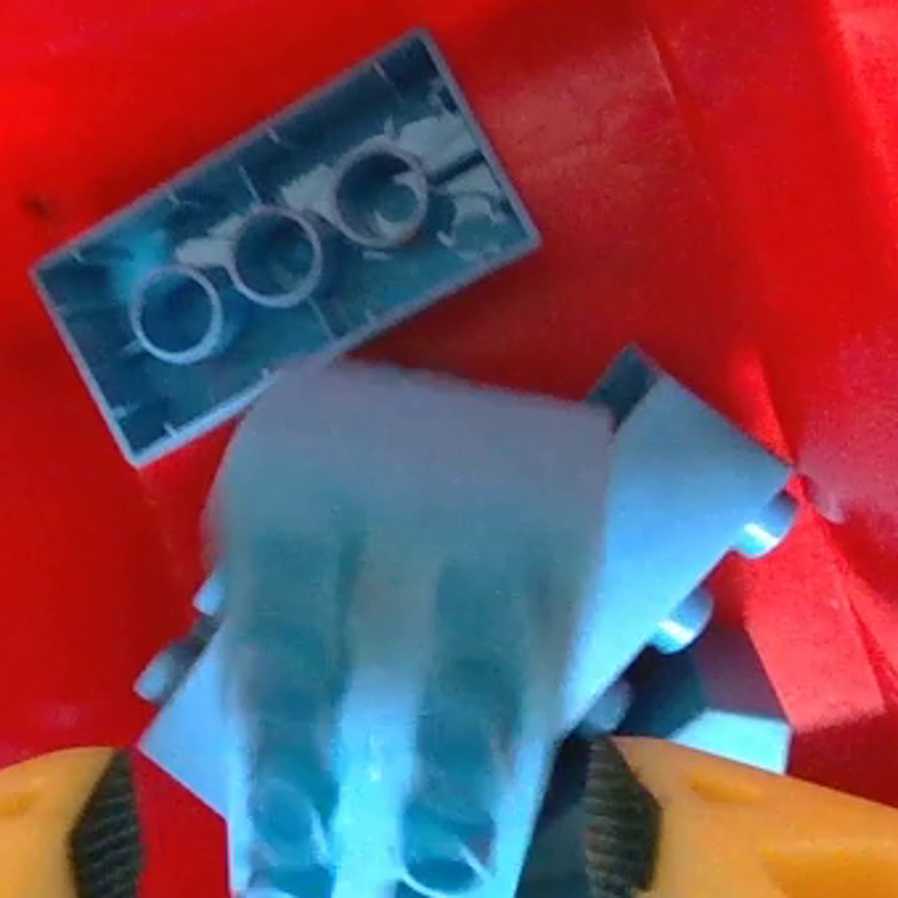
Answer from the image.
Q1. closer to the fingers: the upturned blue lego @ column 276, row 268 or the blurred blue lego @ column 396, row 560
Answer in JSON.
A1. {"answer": "blurred blue lego"}

